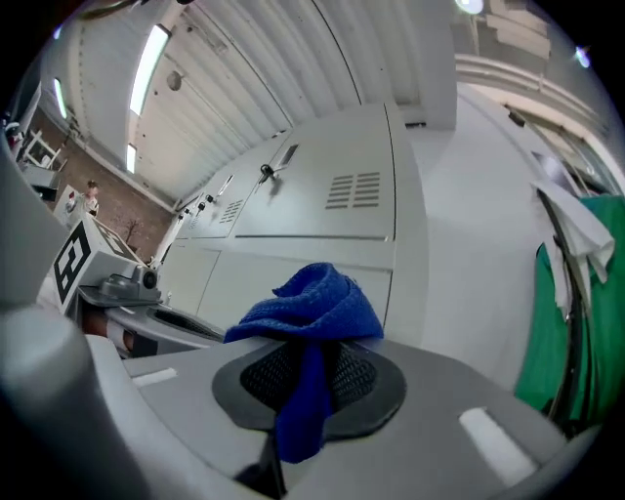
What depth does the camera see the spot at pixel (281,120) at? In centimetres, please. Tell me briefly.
It's roughly 124.6 cm from the lens.

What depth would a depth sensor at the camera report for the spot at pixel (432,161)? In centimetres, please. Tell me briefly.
Looks like 65.4 cm.

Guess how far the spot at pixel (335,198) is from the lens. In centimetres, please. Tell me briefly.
Around 18.6 cm.

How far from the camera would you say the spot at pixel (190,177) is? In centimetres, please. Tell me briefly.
235.7 cm from the camera.

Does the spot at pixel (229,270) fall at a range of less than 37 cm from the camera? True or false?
True

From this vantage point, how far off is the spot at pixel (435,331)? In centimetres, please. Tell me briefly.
37.3 cm, roughly.

